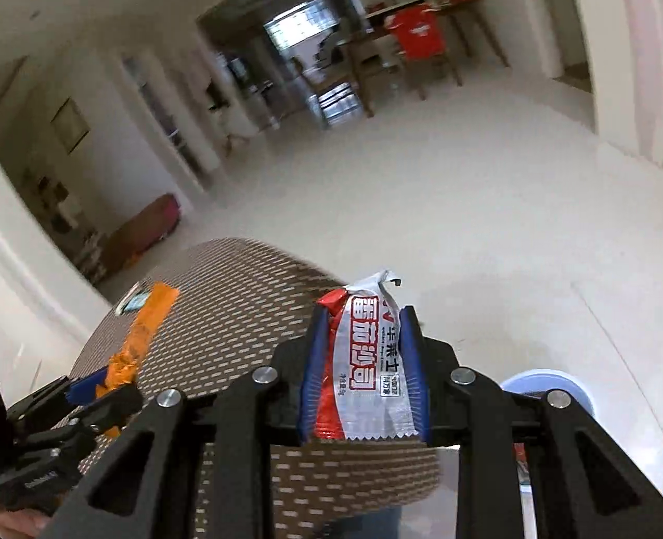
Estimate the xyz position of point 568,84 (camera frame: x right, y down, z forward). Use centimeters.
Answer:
(165.4, -127.6, 152.2)

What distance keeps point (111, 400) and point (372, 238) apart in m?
1.333

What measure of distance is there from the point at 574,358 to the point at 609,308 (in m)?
0.195

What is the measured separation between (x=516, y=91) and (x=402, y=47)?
3.108 feet

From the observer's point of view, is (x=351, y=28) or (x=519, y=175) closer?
(x=519, y=175)

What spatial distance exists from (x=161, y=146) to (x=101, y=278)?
168.2 cm

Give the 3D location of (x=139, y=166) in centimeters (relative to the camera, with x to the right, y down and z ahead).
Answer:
(-195.4, -96.6, 270.0)

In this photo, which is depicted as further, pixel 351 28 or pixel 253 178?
pixel 351 28

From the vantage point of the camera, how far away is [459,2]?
6.141 ft

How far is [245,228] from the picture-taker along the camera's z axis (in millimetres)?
2148

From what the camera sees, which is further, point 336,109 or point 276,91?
point 276,91

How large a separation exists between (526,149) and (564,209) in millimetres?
519

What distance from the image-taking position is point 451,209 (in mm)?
1298

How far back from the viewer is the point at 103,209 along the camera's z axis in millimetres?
2910

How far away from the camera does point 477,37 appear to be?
229.4 centimetres

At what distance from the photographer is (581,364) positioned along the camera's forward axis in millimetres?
632

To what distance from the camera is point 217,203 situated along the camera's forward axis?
2.844 meters

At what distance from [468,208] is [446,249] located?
0.244 m

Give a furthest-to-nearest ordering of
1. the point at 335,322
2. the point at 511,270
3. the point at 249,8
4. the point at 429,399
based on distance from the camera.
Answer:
the point at 249,8 > the point at 511,270 > the point at 335,322 > the point at 429,399

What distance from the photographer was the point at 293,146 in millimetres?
2943

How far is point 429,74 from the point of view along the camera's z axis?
266.3cm

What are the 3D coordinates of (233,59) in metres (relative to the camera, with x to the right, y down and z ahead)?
(-1.479, -2.935, 3.730)

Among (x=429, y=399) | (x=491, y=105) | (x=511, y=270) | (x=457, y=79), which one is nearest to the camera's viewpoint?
(x=429, y=399)
